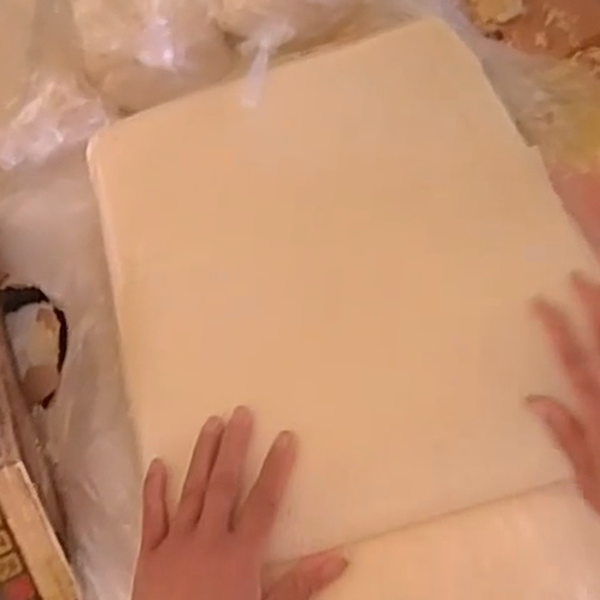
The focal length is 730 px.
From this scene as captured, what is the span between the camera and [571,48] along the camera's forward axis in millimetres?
683

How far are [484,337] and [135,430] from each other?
24.6cm

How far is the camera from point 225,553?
17.29 inches

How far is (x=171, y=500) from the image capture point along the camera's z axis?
0.490 meters

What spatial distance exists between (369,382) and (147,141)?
0.925ft

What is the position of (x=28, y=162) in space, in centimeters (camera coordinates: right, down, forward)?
(-23.1, -12.1, 62.6)

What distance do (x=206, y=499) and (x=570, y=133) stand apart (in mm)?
412

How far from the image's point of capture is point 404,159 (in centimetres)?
59.0

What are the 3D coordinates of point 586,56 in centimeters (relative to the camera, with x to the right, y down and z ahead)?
(28.4, -24.3, 68.6)

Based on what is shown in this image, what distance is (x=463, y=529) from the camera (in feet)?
1.538

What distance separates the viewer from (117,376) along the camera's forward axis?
0.550 metres

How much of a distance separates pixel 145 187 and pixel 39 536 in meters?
0.264

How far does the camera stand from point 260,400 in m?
0.526

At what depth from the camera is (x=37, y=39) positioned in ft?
2.101

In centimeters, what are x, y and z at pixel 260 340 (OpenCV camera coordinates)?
(-2.8, 2.5, 54.7)

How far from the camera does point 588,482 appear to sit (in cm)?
39.7
